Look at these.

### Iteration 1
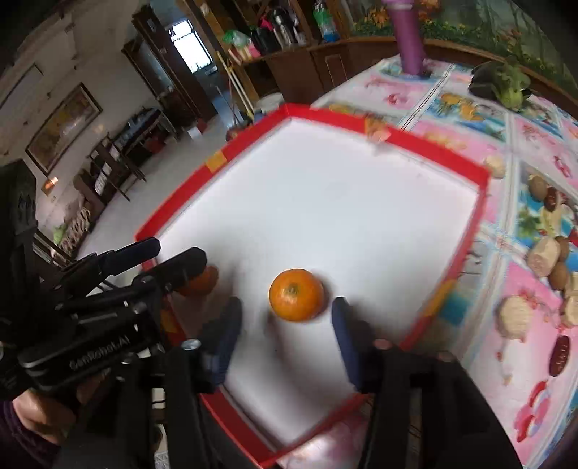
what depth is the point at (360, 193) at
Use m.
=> 0.17 m
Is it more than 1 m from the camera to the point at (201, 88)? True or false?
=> true
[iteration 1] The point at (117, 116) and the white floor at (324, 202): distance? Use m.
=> 4.95 m

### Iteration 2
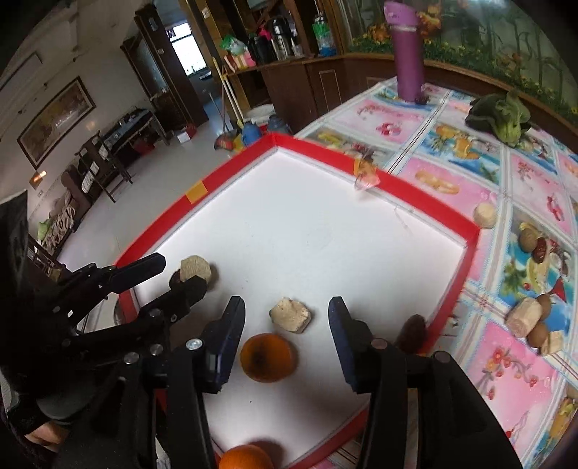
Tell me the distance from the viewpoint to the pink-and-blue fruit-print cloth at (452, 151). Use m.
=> 0.22 m
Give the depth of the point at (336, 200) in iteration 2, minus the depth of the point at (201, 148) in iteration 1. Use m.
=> -2.16 m
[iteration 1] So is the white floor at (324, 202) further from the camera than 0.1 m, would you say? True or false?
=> true
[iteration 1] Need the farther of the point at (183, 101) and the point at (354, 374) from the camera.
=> the point at (183, 101)
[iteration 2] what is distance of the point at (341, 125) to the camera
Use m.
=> 0.30 m
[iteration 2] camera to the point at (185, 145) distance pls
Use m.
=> 2.58 m
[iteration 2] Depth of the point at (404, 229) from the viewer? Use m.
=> 0.17 m
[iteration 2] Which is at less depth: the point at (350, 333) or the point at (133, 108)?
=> the point at (350, 333)
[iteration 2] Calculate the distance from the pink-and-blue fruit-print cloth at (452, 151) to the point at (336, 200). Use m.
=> 0.19 m
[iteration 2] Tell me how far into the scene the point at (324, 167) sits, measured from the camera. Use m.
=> 0.23 m
